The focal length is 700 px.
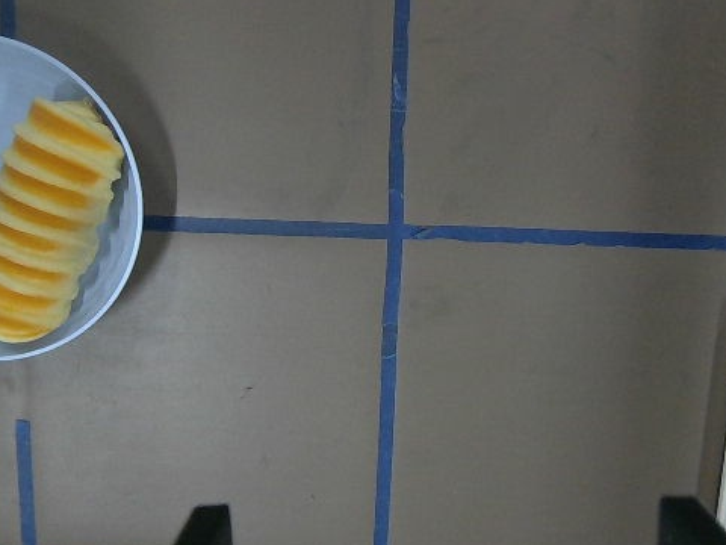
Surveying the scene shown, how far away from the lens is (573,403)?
0.47 meters

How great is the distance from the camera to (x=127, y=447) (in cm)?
48.9

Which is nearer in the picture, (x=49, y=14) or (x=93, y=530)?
(x=49, y=14)

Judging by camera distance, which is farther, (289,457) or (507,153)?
(289,457)

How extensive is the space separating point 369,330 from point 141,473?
18.7 cm

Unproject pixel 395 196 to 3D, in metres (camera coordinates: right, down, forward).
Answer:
(0.021, -0.049, 0.452)

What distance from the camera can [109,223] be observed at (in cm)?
45.7

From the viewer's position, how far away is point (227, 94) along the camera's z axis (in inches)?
17.47

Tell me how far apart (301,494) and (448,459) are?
104mm

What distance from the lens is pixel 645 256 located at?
454mm

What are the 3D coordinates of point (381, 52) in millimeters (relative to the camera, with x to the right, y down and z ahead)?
(12, -137, 435)

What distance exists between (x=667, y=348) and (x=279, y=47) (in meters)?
0.32

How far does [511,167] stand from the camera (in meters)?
0.45

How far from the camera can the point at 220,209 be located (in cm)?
45.8

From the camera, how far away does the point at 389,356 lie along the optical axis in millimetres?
472

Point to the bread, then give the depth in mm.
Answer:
[40, 223], 420 mm

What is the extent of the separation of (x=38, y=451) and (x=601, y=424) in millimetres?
386
